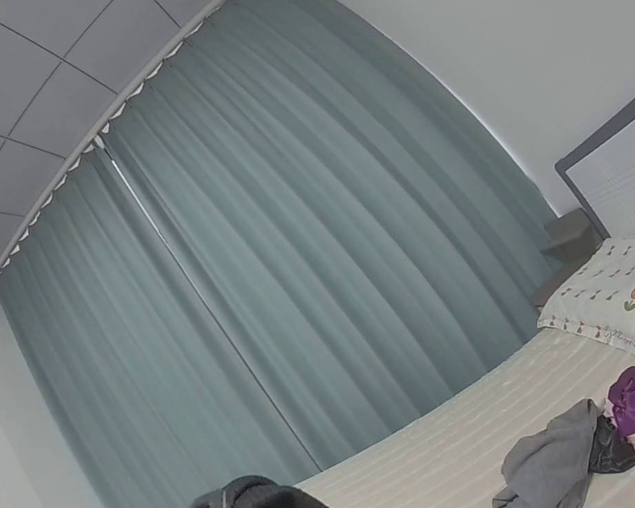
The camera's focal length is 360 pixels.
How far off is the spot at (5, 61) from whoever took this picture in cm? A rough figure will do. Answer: 132 centimetres
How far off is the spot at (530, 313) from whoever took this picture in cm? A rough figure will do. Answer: 163 centimetres
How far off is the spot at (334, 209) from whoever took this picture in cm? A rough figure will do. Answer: 183 centimetres
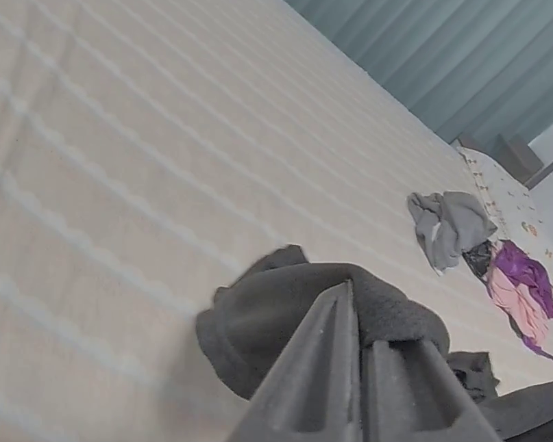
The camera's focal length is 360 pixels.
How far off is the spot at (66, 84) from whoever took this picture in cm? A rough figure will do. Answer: 39 centimetres
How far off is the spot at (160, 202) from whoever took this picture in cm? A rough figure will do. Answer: 41 centimetres
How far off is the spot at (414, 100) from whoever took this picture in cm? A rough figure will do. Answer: 169 centimetres
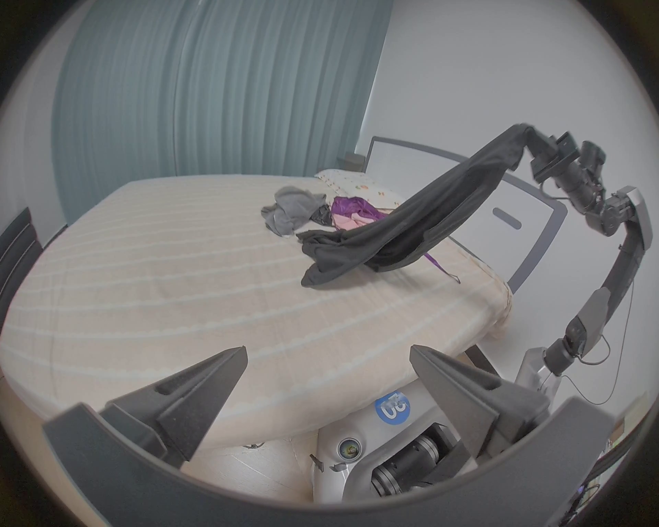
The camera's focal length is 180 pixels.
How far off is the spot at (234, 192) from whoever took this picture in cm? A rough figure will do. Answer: 82 centimetres
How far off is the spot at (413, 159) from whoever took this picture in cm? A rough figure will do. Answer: 101 centimetres
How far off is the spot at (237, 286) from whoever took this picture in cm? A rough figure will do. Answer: 36 centimetres
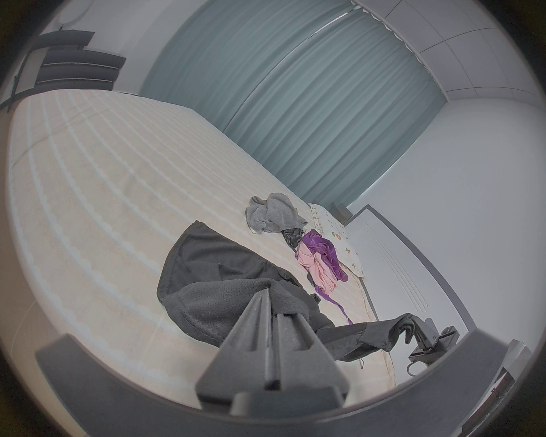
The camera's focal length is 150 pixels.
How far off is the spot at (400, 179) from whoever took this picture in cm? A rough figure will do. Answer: 117 centimetres
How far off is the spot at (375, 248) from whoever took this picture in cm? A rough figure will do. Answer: 97 centimetres
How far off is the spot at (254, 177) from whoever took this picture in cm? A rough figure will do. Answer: 90 centimetres
